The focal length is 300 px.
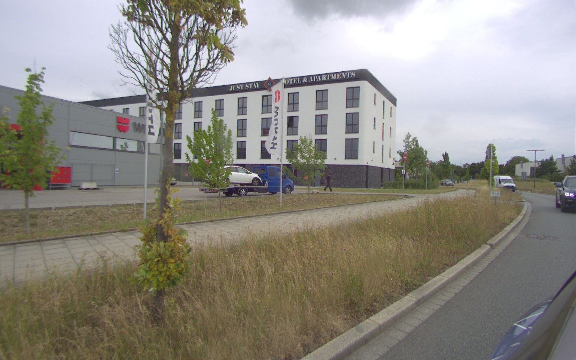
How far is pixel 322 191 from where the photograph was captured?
27.3 metres

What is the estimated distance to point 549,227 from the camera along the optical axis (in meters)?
8.75

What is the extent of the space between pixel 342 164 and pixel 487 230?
31.3 m

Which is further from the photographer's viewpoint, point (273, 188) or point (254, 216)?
point (273, 188)

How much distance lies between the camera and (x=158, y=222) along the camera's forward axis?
755 centimetres

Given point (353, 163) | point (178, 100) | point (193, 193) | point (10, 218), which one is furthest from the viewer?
point (353, 163)

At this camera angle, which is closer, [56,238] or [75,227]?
[56,238]

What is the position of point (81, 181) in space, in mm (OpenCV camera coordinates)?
(-16525, 392, 24322)

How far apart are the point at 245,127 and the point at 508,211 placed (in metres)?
37.8

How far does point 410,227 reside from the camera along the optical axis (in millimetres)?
8208

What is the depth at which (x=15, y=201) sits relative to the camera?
48.8 feet

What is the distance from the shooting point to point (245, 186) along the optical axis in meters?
21.3

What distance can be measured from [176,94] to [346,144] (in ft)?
120

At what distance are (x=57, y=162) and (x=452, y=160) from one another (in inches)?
2819

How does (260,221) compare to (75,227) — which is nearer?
(75,227)

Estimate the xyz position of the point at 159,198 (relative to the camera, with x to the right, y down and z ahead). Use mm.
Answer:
(-7775, 1327, 18537)

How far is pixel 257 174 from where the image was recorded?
903 inches

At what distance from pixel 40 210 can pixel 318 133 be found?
104 ft

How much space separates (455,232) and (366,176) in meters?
31.4

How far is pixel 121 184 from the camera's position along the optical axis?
1086 inches

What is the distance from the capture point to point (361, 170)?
37.3 metres

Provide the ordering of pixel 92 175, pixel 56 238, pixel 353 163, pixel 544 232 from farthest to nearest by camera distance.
1. pixel 353 163
2. pixel 92 175
3. pixel 544 232
4. pixel 56 238

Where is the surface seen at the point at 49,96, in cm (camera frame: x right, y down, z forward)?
(-1735, -569, 2204)
